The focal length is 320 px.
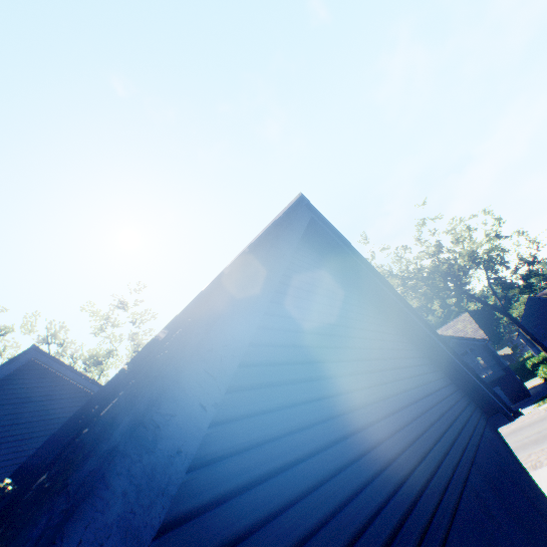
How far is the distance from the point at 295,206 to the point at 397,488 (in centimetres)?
313

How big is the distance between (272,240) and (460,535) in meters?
2.98

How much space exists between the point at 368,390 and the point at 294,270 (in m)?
1.65

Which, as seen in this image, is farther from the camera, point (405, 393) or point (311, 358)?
point (405, 393)

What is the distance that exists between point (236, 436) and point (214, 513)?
383mm

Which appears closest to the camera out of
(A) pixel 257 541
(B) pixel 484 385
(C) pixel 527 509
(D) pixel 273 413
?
(A) pixel 257 541

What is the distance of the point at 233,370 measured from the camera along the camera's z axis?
1.32 metres

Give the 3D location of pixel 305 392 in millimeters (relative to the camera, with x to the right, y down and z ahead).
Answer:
(244, 909, 2385)

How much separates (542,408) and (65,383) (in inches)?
1241

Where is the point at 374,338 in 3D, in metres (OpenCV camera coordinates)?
(1.49, 0.98, 4.69)

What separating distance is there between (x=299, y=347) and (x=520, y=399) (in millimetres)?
42933

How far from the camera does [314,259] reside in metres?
5.15

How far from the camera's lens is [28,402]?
978 centimetres

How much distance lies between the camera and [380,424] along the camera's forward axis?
2.96 metres

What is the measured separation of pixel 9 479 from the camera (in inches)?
22.0

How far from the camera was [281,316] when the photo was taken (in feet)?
9.64

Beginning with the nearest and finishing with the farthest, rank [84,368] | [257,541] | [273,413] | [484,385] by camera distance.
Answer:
[257,541] → [273,413] → [484,385] → [84,368]

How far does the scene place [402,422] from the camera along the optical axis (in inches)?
133

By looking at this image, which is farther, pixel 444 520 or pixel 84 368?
pixel 84 368

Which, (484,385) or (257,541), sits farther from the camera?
(484,385)

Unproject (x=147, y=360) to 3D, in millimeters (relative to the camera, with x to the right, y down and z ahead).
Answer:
(-372, 261, 937)

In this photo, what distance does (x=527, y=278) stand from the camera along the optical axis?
29.9m

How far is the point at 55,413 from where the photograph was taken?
33.2 ft
